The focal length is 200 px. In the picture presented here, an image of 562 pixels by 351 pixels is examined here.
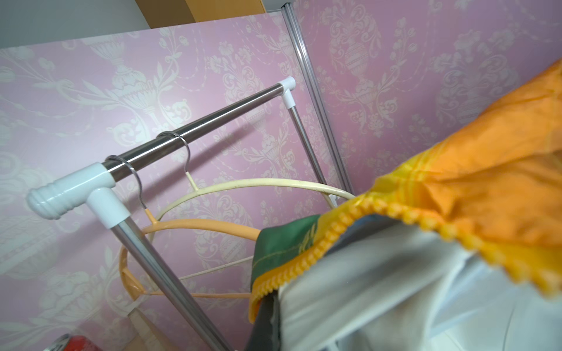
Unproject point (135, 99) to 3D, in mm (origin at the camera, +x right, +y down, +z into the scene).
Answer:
(-317, -152, 437)

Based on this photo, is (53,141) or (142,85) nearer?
(53,141)

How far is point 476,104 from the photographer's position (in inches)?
22.62

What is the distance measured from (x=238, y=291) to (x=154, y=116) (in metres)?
0.487

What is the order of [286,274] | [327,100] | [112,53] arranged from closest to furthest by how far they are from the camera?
[286,274] < [112,53] < [327,100]

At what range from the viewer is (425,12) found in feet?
1.791

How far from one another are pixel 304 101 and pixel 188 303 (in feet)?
2.497

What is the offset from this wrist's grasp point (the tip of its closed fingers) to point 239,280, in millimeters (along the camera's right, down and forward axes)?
(-115, 244, 476)

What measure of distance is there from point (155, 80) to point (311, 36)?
0.585 metres

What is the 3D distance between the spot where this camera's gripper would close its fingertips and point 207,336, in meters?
0.230

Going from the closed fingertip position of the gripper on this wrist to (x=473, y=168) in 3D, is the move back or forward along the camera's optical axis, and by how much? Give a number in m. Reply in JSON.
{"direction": "back", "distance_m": 0.035}

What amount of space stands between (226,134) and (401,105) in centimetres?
60.4

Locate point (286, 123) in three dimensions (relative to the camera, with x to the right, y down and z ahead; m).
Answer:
(0.027, -0.175, 0.747)

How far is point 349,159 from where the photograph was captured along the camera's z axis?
0.926 meters

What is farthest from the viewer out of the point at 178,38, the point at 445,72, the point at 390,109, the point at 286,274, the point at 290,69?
the point at 290,69

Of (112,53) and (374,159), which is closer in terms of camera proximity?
(112,53)

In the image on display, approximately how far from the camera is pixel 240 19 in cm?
63.7

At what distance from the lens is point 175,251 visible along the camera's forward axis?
1.533 ft

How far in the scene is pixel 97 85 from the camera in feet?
1.300

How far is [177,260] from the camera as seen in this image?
468 mm

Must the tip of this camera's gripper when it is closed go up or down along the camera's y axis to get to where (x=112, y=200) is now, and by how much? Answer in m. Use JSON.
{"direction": "up", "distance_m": 0.024}

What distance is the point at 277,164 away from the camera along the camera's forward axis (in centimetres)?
70.4

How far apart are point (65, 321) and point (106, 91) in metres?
0.406

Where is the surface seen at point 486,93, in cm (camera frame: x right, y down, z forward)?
(58.3, -20.7, 55.1)

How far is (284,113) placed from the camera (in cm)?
74.4

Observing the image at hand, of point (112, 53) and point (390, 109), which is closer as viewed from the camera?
point (112, 53)

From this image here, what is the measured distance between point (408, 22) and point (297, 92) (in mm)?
394
